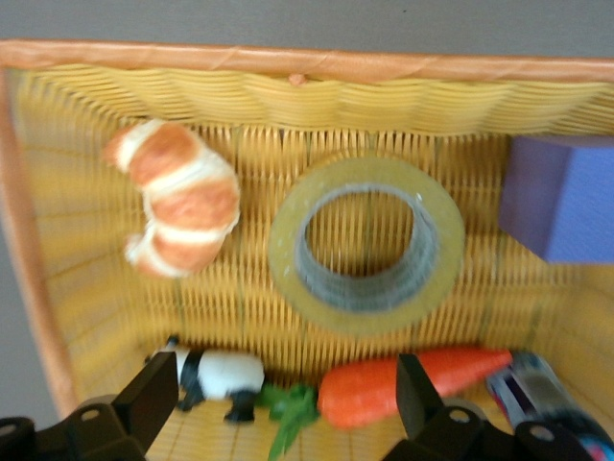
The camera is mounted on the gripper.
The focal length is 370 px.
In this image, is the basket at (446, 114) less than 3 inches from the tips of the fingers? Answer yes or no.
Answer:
No.
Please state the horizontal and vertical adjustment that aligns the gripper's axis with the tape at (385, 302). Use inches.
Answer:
2.3 inches right and 0.5 inches up should do it.
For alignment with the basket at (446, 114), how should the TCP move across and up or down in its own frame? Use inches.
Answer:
To center the basket at (446, 114) on the tool axis, the gripper moves 3.5 inches right and 5.0 inches up.
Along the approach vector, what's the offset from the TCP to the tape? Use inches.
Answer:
2.8 inches along the approach axis.
